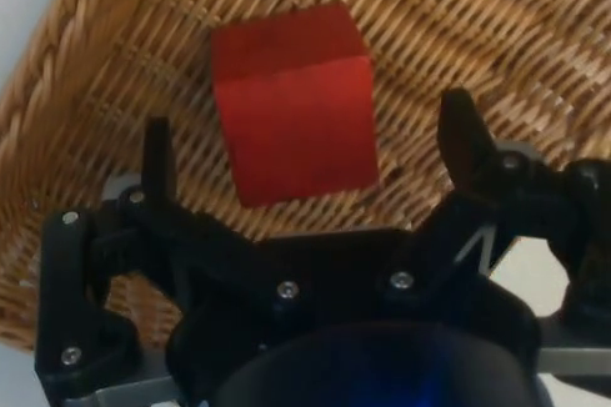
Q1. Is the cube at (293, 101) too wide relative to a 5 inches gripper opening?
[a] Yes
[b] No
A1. [b] No

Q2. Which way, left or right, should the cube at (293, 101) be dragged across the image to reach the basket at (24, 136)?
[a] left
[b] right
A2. [a] left

